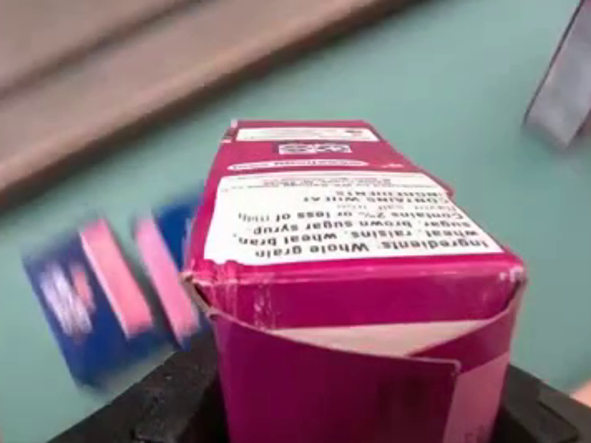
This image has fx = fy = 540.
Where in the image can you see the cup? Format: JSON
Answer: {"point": null}
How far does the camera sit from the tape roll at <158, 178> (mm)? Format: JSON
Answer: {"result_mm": null}
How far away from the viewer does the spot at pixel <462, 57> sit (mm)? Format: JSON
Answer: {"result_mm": 457}
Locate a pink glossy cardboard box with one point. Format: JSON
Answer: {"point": [352, 299]}
